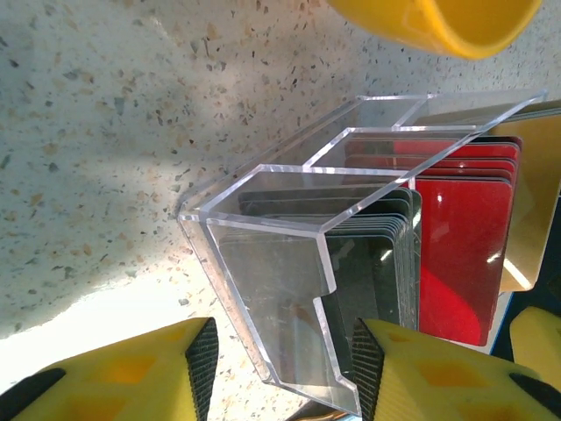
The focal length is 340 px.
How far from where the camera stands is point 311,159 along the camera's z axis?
0.120 meters

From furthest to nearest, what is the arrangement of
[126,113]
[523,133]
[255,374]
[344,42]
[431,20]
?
[255,374] → [344,42] → [523,133] → [126,113] → [431,20]

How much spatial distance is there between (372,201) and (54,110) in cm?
8.3

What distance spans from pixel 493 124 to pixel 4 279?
145 mm

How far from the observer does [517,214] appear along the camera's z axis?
131mm

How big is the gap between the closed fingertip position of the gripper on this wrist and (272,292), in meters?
0.020

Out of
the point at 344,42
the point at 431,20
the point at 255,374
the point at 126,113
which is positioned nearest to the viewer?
the point at 431,20

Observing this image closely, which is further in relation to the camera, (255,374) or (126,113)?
(255,374)

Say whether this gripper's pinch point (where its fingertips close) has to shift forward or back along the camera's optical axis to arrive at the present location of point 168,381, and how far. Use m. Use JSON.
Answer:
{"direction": "back", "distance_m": 0.033}

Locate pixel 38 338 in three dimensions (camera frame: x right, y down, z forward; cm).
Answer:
(-6.6, 3.5, 9.1)

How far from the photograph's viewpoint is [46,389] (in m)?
0.057

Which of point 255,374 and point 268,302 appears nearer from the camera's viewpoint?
point 268,302

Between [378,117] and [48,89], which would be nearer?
[48,89]

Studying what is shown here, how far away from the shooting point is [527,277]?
0.476ft

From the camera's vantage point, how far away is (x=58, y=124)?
0.265 feet

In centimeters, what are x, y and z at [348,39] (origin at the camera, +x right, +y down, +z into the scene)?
(2.7, -6.9, 13.6)

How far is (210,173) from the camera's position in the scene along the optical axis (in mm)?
112

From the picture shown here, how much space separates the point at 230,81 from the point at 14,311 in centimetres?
8.7

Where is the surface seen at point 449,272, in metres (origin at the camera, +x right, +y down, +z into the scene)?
(0.063, 0.023, 0.127)

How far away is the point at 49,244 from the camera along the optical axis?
0.285 ft

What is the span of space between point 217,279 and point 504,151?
0.105 m

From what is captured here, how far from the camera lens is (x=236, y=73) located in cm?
10.8

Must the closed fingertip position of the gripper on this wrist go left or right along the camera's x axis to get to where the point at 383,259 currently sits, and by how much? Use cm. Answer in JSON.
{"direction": "right", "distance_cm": 2.8}

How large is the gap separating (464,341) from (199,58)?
0.151 metres

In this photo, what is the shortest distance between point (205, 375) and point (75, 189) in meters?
0.058

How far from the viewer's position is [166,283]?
113mm

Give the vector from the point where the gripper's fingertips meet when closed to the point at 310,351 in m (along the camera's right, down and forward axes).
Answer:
(0.009, 0.016, 0.027)
